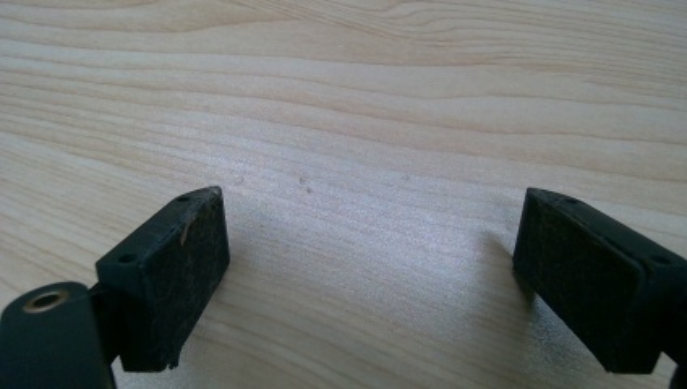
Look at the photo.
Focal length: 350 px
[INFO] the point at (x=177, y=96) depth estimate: 0.129 m
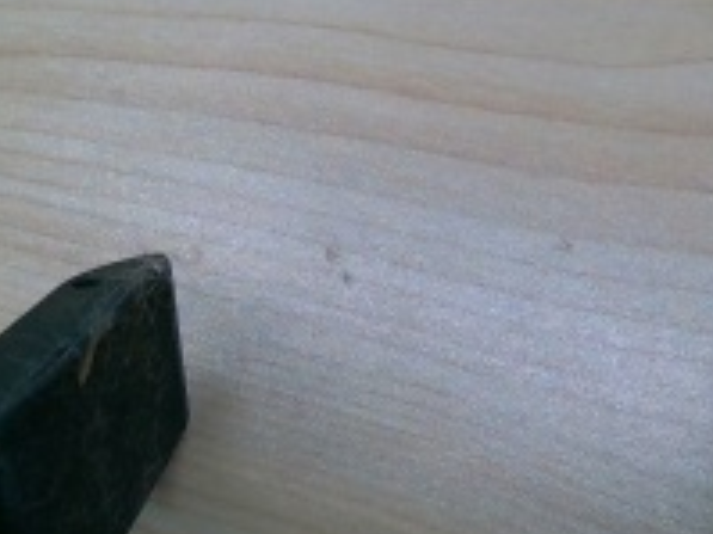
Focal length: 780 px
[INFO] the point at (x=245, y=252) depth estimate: 0.116 m
